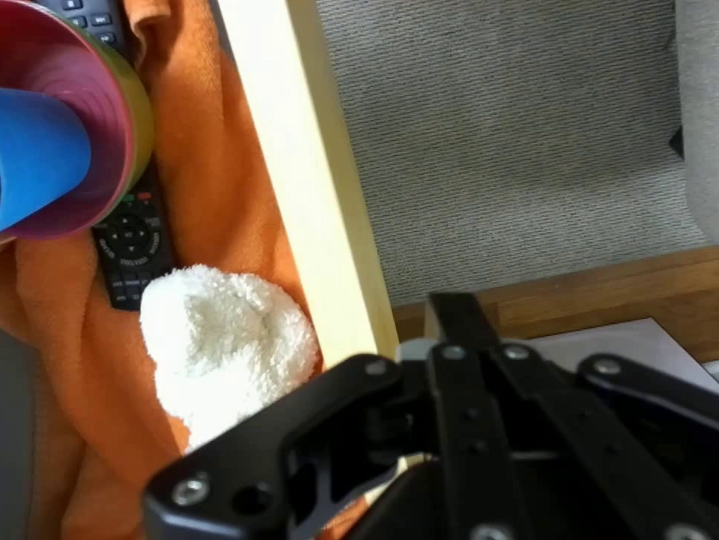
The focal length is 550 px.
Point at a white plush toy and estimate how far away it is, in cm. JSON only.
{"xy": [227, 328], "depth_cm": 32.4}
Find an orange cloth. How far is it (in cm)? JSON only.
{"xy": [110, 439], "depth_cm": 42.5}
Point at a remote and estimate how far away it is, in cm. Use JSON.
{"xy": [130, 235], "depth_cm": 35.8}
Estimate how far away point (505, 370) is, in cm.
12.0
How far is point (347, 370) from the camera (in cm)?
11.9
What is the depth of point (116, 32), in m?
0.318
